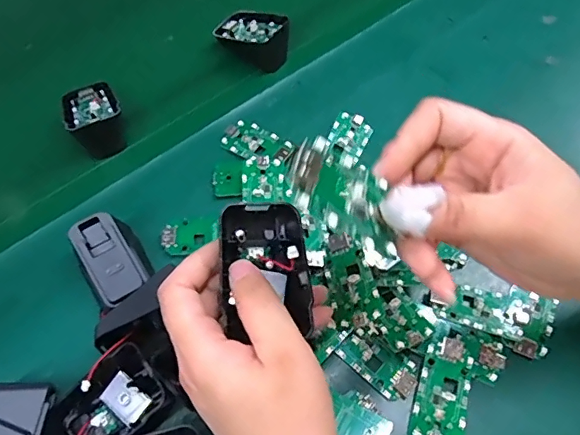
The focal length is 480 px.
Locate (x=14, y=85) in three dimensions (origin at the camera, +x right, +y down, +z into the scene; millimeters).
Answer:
(-368, -176, 637)

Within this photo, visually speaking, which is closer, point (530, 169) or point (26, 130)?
point (530, 169)

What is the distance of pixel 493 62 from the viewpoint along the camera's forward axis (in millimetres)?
454

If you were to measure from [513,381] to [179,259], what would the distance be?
0.240 meters

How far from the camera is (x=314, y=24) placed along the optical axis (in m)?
1.736

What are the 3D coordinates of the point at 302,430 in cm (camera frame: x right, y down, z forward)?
(0.5, 8.3, 18.7)

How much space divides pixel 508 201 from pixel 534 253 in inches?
0.96

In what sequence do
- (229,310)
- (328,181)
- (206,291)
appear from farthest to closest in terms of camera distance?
(206,291)
(229,310)
(328,181)

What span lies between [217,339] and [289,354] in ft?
0.105

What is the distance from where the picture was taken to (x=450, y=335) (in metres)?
0.311

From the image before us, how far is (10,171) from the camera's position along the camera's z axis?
2.082 ft

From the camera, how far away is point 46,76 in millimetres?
649

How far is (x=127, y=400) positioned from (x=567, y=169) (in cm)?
26.4

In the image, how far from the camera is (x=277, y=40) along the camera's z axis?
17.34 inches

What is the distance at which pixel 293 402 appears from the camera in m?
0.188

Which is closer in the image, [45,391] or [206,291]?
[206,291]

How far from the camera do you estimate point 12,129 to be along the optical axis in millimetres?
638

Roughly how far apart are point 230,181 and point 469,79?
9.77 inches

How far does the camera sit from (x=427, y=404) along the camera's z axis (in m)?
0.294

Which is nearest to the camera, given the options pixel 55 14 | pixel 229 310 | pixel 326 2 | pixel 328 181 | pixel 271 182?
pixel 328 181

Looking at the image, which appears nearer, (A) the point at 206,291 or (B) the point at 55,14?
(A) the point at 206,291

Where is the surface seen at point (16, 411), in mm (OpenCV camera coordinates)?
(-152, 108, 264)

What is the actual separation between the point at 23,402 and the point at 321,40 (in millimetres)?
1751
